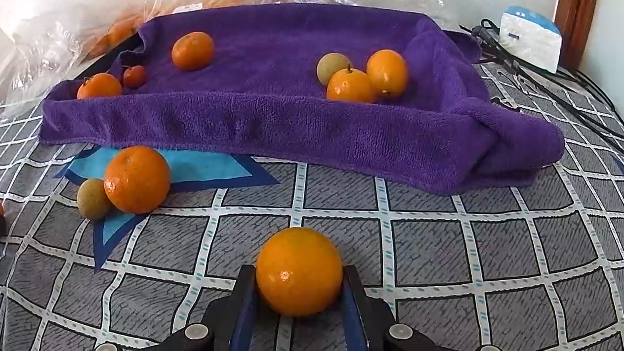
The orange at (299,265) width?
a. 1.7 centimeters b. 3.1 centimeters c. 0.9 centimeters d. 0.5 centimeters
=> b
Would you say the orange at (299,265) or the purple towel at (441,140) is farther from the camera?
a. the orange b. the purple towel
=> b
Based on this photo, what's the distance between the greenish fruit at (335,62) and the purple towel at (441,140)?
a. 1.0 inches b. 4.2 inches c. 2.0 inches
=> b
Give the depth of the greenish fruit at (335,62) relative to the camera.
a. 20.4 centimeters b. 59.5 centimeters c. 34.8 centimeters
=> a
